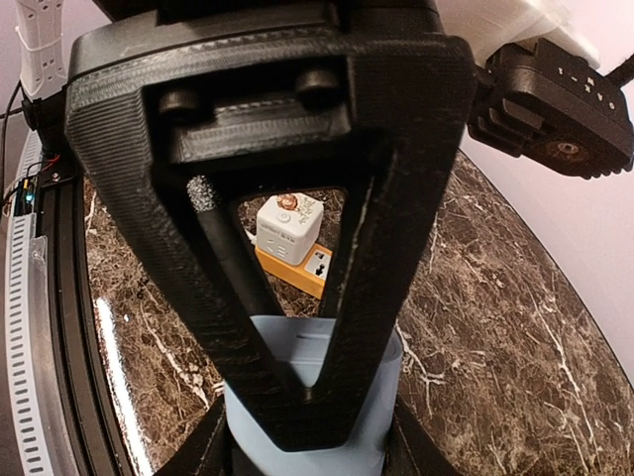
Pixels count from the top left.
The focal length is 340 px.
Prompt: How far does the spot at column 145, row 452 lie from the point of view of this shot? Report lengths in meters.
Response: 0.259m.

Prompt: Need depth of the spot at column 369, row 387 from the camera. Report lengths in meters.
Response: 0.061m.

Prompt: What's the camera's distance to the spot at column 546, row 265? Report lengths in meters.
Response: 0.502m.

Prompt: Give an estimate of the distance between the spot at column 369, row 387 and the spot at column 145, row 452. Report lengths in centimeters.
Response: 31.5cm.

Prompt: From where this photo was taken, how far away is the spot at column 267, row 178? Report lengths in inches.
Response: 3.8in.

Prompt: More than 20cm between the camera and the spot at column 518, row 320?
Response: Yep.

